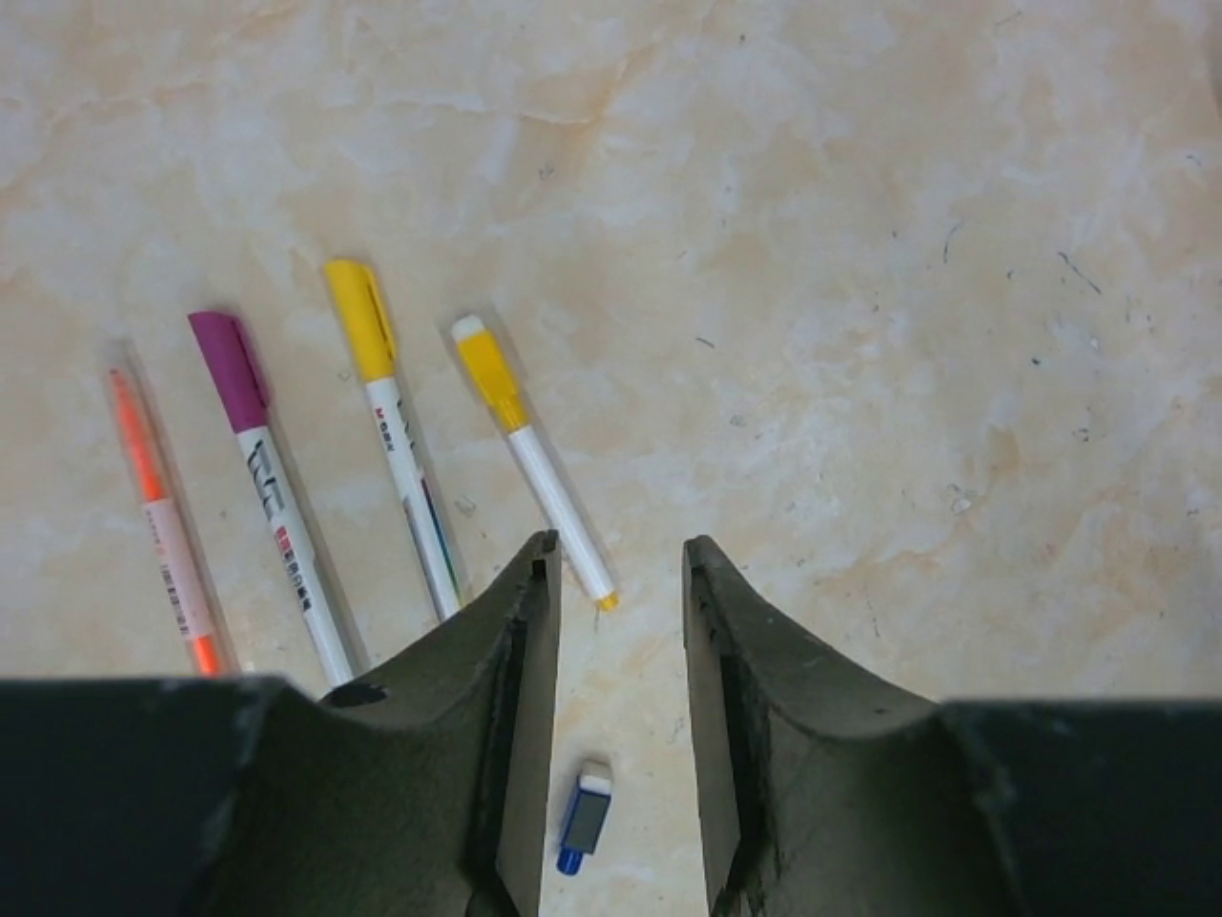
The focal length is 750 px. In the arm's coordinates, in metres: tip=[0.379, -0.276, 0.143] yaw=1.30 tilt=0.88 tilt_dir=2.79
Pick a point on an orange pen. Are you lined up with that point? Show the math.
Orange pen: at (180, 574)
Where the gripper would land, going straight down: (596, 515)
Error right in the picture: about -0.142 m
Error up in the picture: about -0.019 m
Picture right, in the arm's axes = (cos(yaw), sin(yaw)) = (cos(1.30), sin(1.30)) = (0.267, 0.964)
Picture up, in the arm's axes = (-sin(yaw), cos(yaw)) = (-0.964, 0.267)
Move = error right * picture right + error up * picture up = -0.142 * (0.267, 0.964) + (-0.019) * (-0.964, 0.267) = (-0.020, -0.142) m
Goal = tip + move = (0.379, -0.276) + (-0.020, -0.142) = (0.359, -0.418) m
Distance to move = sqrt((-0.020)^2 + (-0.142)^2) = 0.143 m
Lined up (within 0.02 m)? 0.143 >= 0.02, so no
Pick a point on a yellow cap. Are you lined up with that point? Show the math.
Yellow cap: at (354, 285)
Where the gripper would land, going straight down: (596, 515)
Error right in the picture: about -0.082 m
Error up in the picture: about 0.079 m
Picture right, in the arm's axes = (cos(yaw), sin(yaw)) = (cos(1.30), sin(1.30)) = (0.267, 0.964)
Picture up, in the arm's axes = (-sin(yaw), cos(yaw)) = (-0.964, 0.267)
Move = error right * picture right + error up * picture up = -0.082 * (0.267, 0.964) + 0.079 * (-0.964, 0.267) = (-0.098, -0.058) m
Goal = tip + move = (0.379, -0.276) + (-0.098, -0.058) = (0.281, -0.334) m
Distance to move = sqrt((-0.098)^2 + (-0.058)^2) = 0.114 m
Lined up (within 0.02 m)? 0.114 >= 0.02, so no
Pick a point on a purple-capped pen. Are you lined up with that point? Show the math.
Purple-capped pen: at (222, 339)
Where the gripper would land, going straight down: (596, 515)
Error right in the picture: about -0.125 m
Error up in the picture: about 0.060 m
Picture right, in the arm's axes = (cos(yaw), sin(yaw)) = (cos(1.30), sin(1.30)) = (0.267, 0.964)
Picture up, in the arm's axes = (-sin(yaw), cos(yaw)) = (-0.964, 0.267)
Move = error right * picture right + error up * picture up = -0.125 * (0.267, 0.964) + 0.060 * (-0.964, 0.267) = (-0.091, -0.104) m
Goal = tip + move = (0.379, -0.276) + (-0.091, -0.104) = (0.288, -0.380) m
Distance to move = sqrt((-0.091)^2 + (-0.104)^2) = 0.138 m
Lined up (within 0.02 m)? 0.138 >= 0.02, so no
